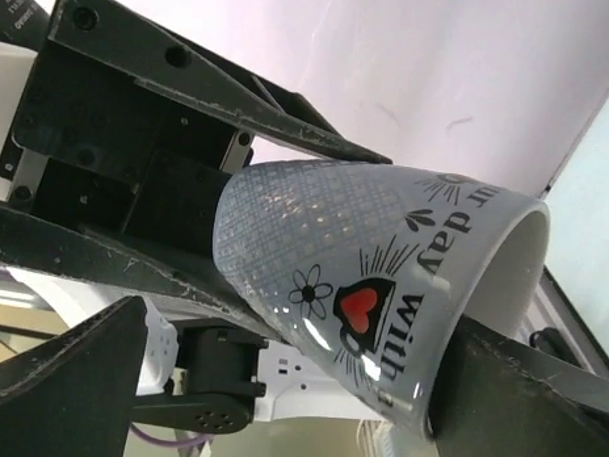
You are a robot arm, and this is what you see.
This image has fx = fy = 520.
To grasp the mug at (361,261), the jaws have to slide right.
